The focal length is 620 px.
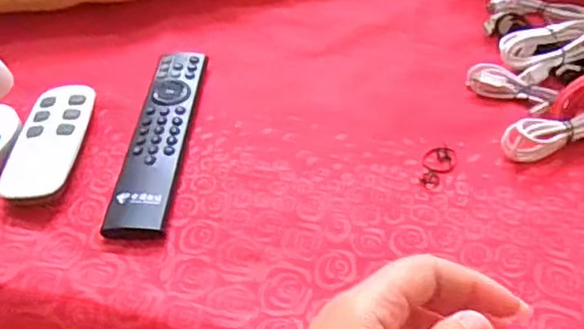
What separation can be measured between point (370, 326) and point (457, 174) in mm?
198

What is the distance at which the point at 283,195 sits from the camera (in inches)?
16.49

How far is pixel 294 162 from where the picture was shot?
1.443 ft

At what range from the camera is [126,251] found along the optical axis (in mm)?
400

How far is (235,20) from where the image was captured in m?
0.59

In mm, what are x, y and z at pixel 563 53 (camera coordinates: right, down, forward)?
(213, -87, 485)

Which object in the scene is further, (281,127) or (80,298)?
(281,127)

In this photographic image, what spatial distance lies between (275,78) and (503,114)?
7.10 inches

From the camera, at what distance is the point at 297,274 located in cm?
37.4

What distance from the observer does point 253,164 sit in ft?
1.45

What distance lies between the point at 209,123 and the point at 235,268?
5.33 inches

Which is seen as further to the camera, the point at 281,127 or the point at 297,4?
the point at 297,4

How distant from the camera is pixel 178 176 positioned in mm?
436

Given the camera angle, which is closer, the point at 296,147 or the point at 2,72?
the point at 296,147

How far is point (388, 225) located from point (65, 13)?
0.43m

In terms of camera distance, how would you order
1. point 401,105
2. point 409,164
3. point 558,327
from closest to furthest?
point 558,327, point 409,164, point 401,105

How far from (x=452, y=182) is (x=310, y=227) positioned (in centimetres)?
10.1

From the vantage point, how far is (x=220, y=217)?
1.349 feet

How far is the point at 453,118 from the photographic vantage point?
0.46 metres

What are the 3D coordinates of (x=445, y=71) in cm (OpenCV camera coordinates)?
(12.5, -7.6, 50.2)

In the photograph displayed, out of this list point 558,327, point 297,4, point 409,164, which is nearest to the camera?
point 558,327

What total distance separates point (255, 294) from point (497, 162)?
190 millimetres

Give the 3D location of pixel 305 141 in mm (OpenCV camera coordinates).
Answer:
(10, -17, 455)
